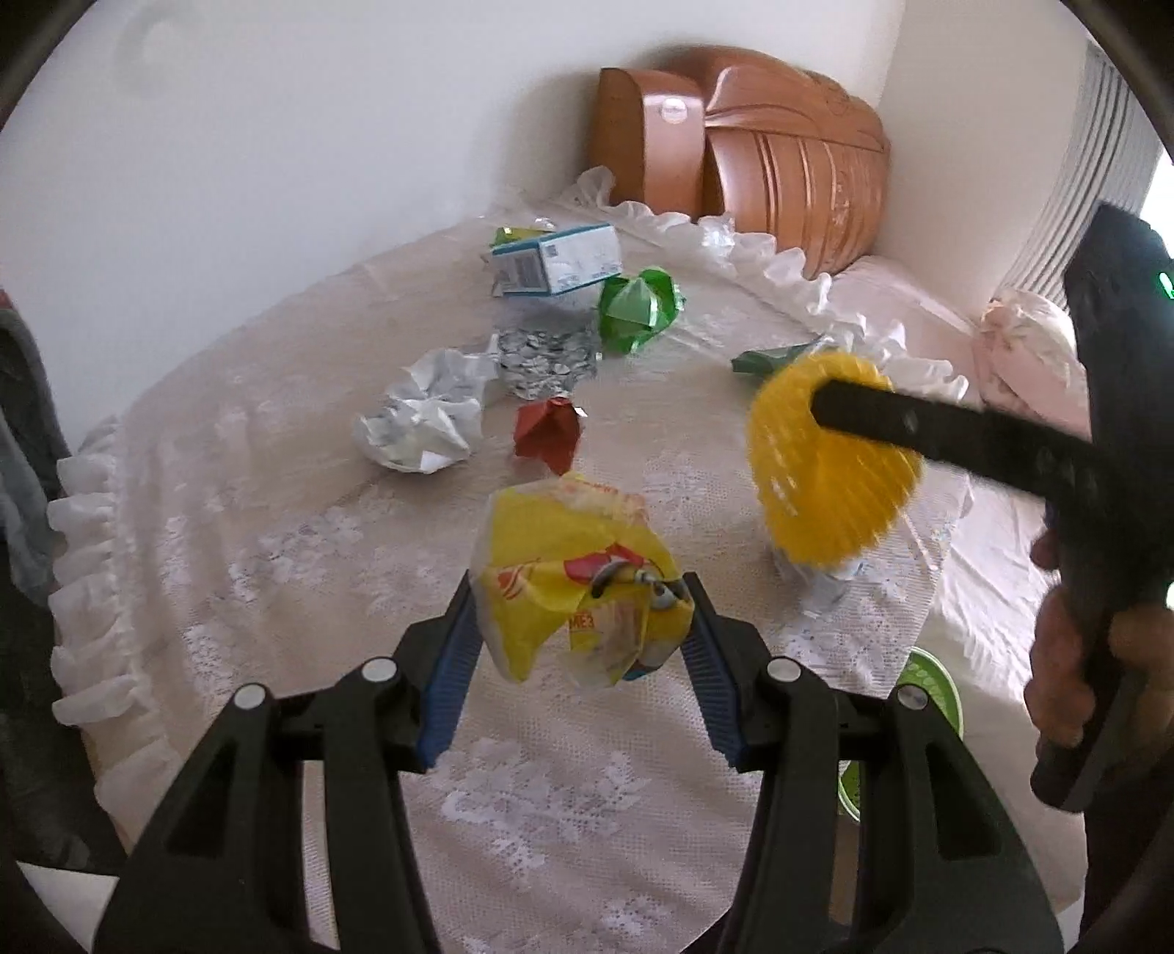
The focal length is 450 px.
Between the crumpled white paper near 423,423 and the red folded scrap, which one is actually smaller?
red folded scrap
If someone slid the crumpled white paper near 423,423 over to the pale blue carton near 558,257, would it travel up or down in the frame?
up
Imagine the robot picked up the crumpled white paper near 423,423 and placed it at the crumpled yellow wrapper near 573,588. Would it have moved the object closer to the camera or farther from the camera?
closer
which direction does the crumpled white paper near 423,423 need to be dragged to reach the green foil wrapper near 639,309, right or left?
right
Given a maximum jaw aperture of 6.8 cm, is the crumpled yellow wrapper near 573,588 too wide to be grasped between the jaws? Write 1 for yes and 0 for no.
0
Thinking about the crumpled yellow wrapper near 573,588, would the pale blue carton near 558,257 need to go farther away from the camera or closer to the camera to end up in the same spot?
closer
